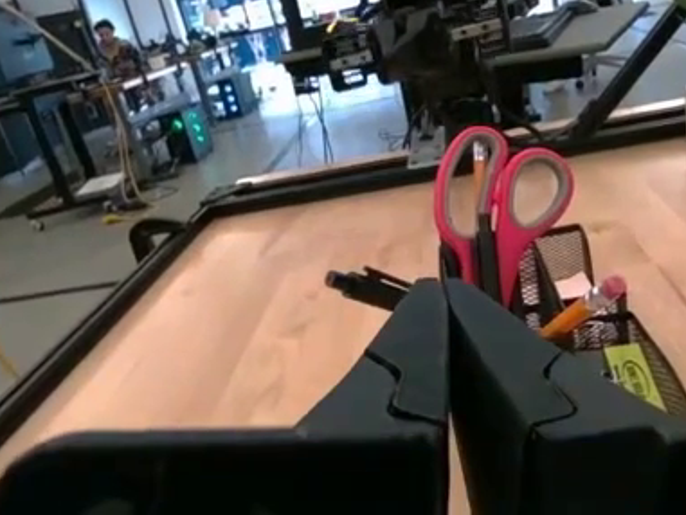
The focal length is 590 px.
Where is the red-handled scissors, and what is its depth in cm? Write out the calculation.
Location: (514, 234)
Edges: (457, 263), (523, 149)
Apparent span = √((523 − 457)² + (263 − 149)²) = 132 px
True span ≈ 7.1 cm
Distance = focal length × true span / apparent span = 590 × 7.1 / 132 = 31.7 cm
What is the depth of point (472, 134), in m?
0.325
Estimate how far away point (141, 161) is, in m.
4.405
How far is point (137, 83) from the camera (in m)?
4.448
